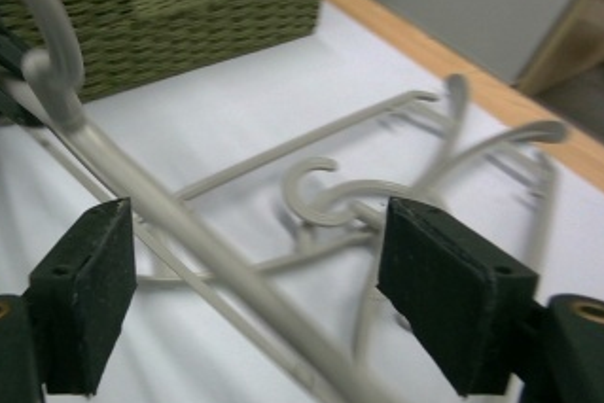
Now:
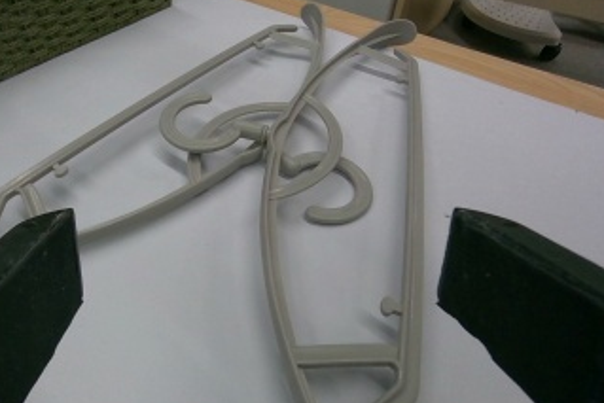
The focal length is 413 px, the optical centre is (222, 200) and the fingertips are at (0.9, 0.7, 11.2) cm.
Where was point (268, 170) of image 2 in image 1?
[376, 259]
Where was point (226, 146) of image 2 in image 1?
[339, 225]
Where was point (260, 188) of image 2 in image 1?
[364, 274]
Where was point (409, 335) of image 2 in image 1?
out of view
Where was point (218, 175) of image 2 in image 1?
[326, 251]
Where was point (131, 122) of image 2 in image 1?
[257, 170]
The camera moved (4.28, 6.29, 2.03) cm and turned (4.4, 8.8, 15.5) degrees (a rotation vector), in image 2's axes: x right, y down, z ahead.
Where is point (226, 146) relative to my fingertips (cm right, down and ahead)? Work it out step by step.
Match in image 1: (339, 225)
Lens distortion: small
With the camera's turn undone = (339, 225) rotated by (-4.4, -8.8, -15.5) degrees = (280, 232)
Shift in y = 232 − 146 = 86 px
Pixels from centre = 232 − 200 = 32 px
Depth = (focal length × move down − pixels from centre × move ahead) ÷ shift = (413 × 6.29 − 32 × 2.03) ÷ 86 = (2597.77 − 64.96) ÷ 86 = 2532.81 ÷ 86 = 29.5 cm
Right of the camera = (x − centre x) × depth ÷ focal length = (226 − 222) × 29.5 ÷ 413 = 0.3 cm
Down from the camera = (y − centre y) × depth ÷ focal length = (146 − 200) × 29.5 ÷ 413 = -3.9 cm
From the fingertips = (right, down, depth) − fingertips = (0.3, -3.9, 29.5) − (0.9, 0.7, 11.2) = (-0.6, -4.6, 18.3) cm
Between the fingers? no
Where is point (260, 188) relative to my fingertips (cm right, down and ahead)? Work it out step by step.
Match in image 1: (364, 274)
Lens distortion: small
With the camera's turn undone = (364, 274) rotated by (-4.4, -8.8, -15.5) degrees = (316, 272)
Shift in y = 272 − 188 = 84 px
Pixels from centre = 272 − 200 = 72 px
Depth = (focal length × move down − pixels from centre × move ahead) ÷ shift = (413 × 6.29 − 72 × 2.03) ÷ 84 = (2597.77 − 146.16) ÷ 84 = 2451.61 ÷ 84 = 29.2 cm
Right of the camera = (x − centre x) × depth ÷ focal length = (260 − 222) × 29.2 ÷ 413 = 2.7 cm
Down from the camera = (y − centre y) × depth ÷ focal length = (188 − 200) × 29.2 ÷ 413 = -0.8 cm
From the fingertips = (right, down, depth) − fingertips = (2.7, -0.8, 29.2) − (0.9, 0.7, 11.2) = (1.8, -1.5, 18.0) cm
Between the fingers? no
